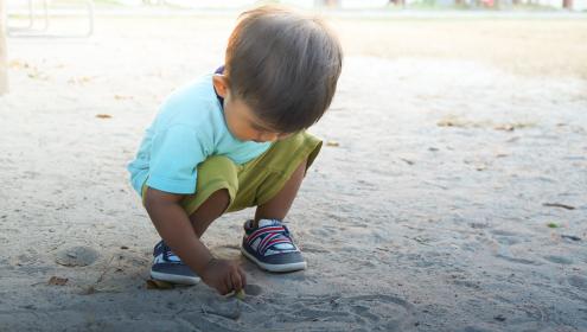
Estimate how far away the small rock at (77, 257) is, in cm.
247.5
